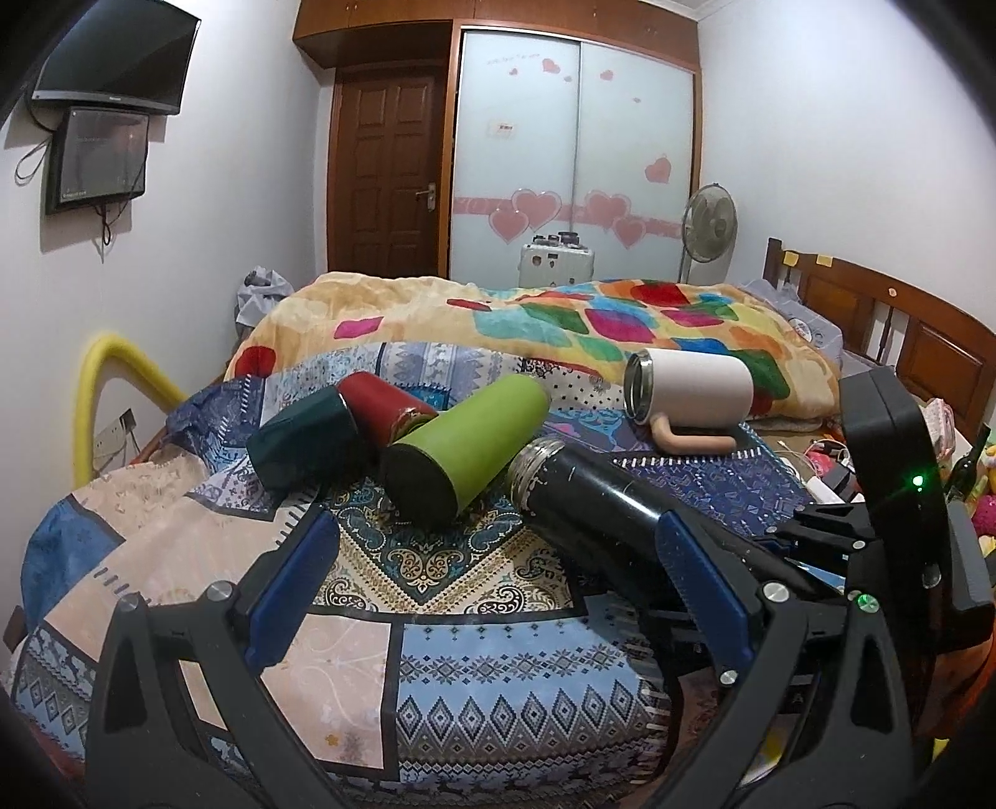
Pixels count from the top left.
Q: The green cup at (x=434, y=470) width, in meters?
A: 0.059 m
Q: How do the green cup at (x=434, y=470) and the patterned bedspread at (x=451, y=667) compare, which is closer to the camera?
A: the patterned bedspread
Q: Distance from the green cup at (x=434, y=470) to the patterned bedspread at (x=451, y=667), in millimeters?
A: 116 mm
